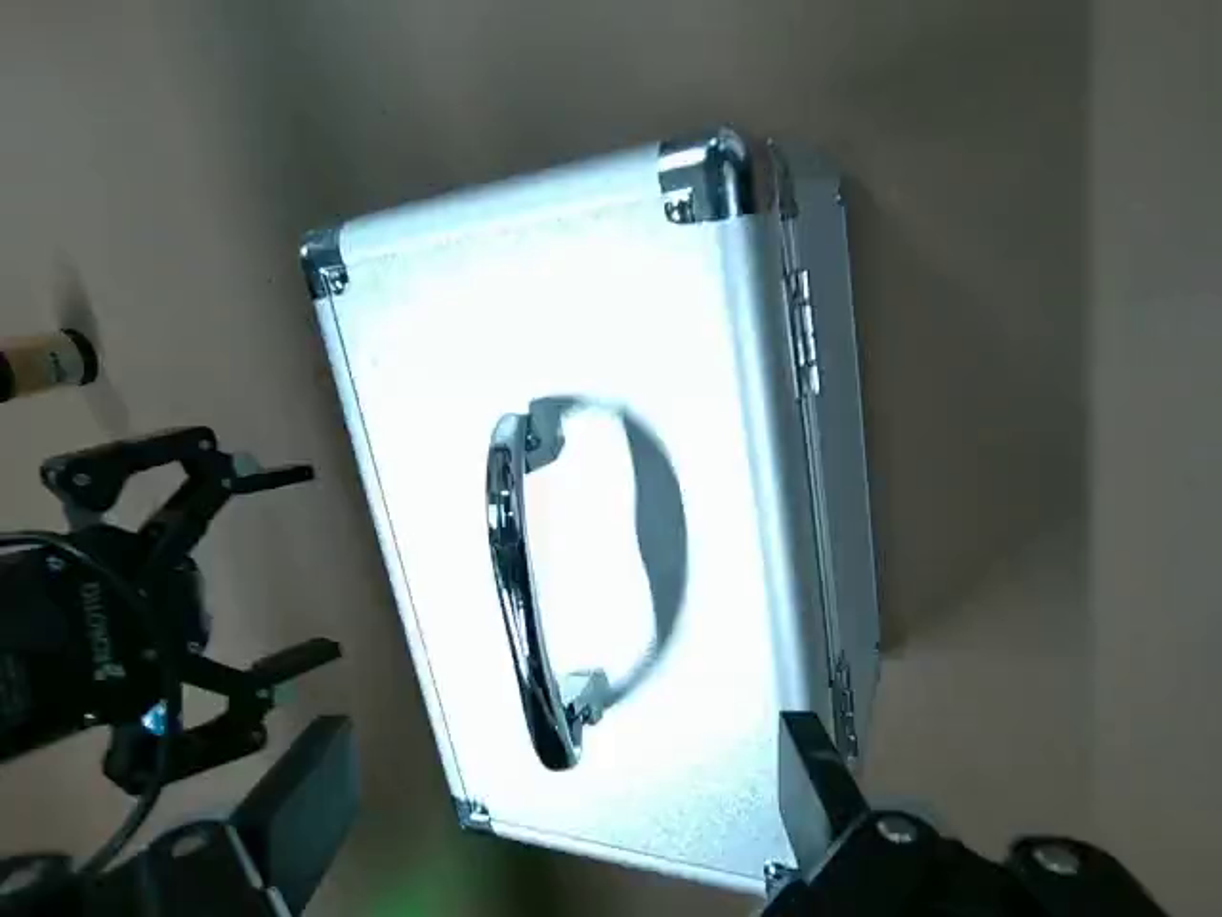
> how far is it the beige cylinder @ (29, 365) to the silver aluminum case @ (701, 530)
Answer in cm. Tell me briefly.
About 56.5 cm.
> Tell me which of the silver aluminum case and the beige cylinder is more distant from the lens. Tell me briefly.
Looks like the beige cylinder.
